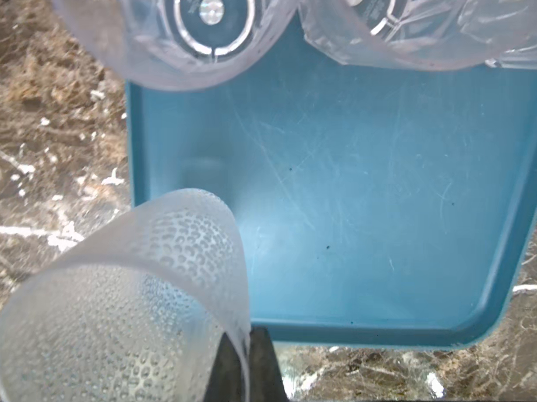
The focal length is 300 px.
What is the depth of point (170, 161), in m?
0.194
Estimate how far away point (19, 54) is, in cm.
18.1
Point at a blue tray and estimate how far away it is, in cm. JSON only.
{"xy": [379, 175], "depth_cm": 19.7}
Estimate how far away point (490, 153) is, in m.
0.195
